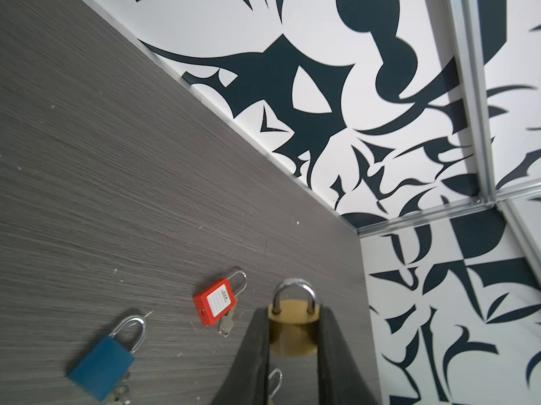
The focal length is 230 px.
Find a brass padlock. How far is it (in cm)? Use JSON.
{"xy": [293, 314], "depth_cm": 9.0}
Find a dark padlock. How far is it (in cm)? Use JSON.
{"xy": [101, 367], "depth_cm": 20.2}
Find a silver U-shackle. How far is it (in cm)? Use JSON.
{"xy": [135, 318], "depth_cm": 23.7}
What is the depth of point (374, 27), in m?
0.37
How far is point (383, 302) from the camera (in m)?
0.78
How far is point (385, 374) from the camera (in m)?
0.69
